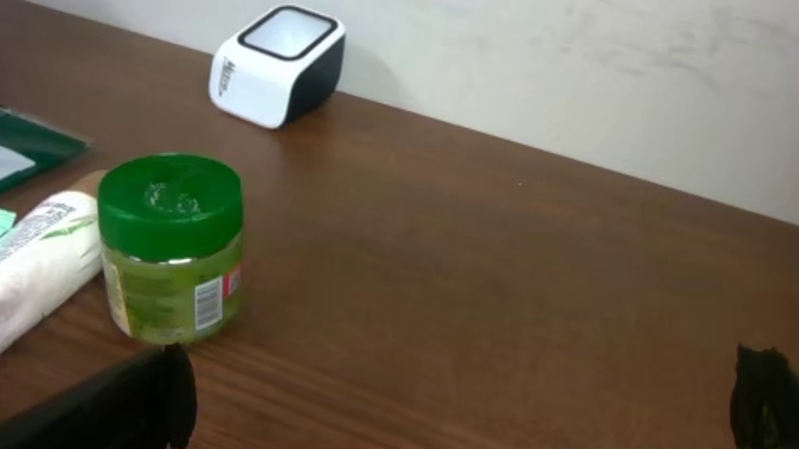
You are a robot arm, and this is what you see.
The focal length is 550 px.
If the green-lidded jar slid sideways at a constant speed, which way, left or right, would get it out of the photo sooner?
left
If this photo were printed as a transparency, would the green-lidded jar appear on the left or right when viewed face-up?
left
